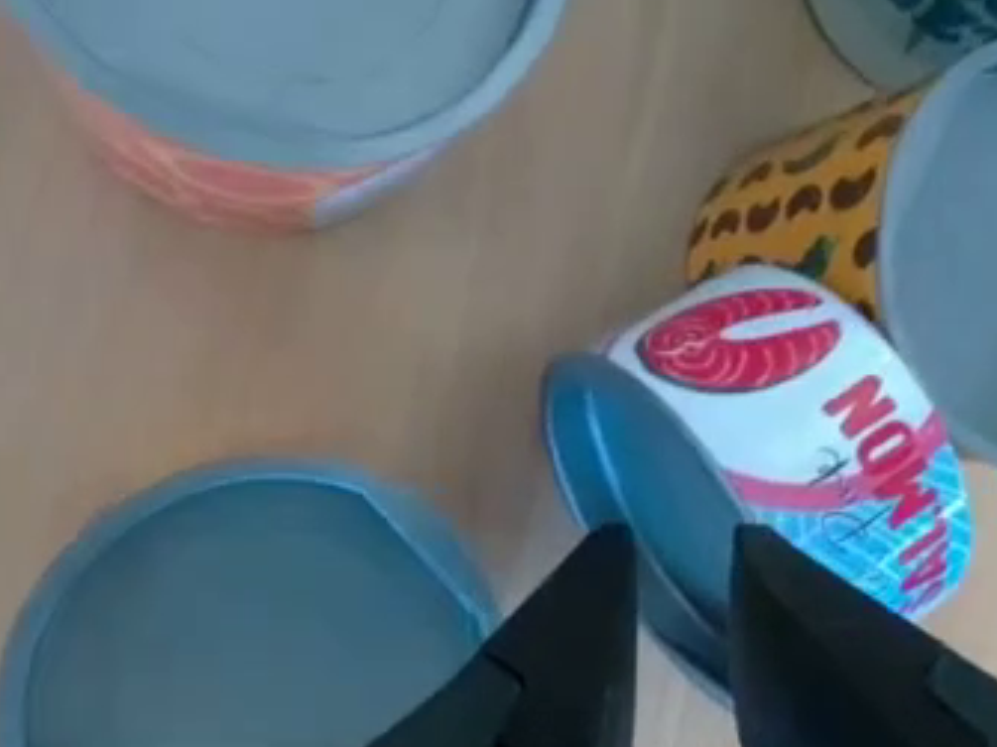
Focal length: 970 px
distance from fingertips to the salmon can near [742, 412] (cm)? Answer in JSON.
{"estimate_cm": 2.4}

